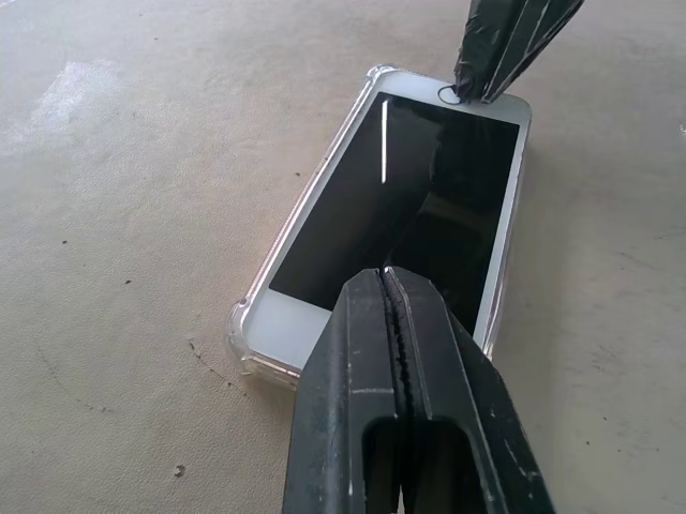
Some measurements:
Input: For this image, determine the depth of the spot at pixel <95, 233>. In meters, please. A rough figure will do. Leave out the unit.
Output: 0.12
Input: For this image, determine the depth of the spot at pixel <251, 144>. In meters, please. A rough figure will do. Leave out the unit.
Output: 0.14
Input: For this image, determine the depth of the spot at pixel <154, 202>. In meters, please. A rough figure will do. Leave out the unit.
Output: 0.12
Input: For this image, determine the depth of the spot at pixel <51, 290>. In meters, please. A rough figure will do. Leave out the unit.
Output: 0.11
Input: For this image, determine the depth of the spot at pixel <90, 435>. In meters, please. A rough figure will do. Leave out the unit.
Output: 0.09
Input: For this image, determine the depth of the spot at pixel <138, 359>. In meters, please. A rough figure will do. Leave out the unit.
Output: 0.10
